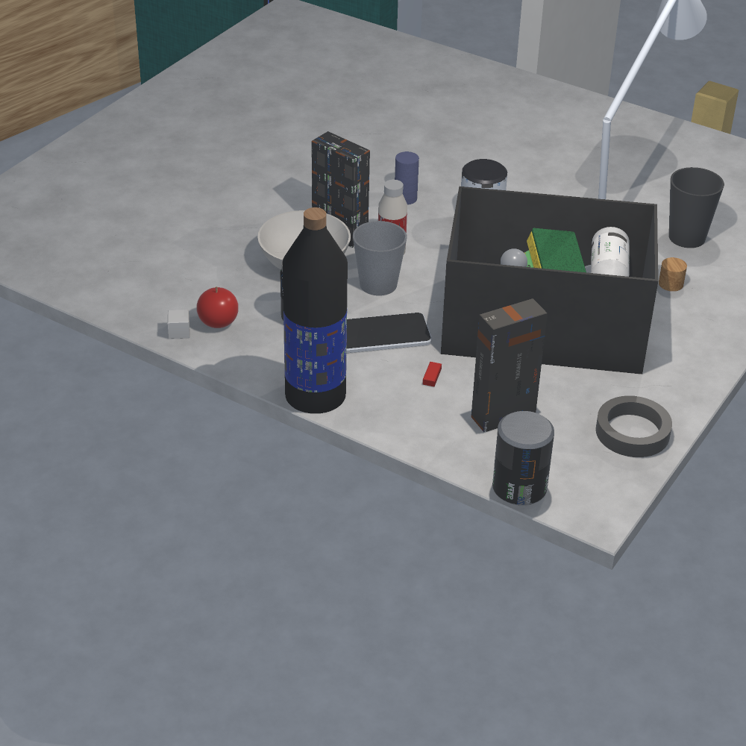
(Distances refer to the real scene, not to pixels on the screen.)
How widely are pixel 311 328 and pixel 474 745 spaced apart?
1.025 metres

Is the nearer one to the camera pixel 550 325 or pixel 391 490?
pixel 550 325

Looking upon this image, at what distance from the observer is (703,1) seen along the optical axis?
5112 mm

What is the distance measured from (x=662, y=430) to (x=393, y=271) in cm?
50.3

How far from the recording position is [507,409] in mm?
2168

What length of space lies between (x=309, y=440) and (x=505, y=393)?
129.5 centimetres

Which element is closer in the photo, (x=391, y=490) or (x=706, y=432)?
(x=706, y=432)

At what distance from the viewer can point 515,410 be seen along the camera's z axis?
2.177m

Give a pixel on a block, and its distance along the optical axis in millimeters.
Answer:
(432, 374), 2254 millimeters

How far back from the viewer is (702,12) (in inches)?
98.36

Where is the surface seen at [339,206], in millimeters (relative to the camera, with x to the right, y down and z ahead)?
(-55, -269, 2489)

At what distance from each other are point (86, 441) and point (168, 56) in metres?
1.256

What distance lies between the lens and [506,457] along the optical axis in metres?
2.016

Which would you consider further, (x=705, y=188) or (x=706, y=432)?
(x=705, y=188)

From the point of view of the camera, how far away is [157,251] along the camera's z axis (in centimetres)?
250.1

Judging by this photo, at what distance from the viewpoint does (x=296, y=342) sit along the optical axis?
6.977 ft

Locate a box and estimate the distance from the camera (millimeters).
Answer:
[341,180], 2455 millimeters

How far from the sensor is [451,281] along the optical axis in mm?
2223

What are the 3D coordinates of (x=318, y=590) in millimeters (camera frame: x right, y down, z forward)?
(-108, 430, 3052)
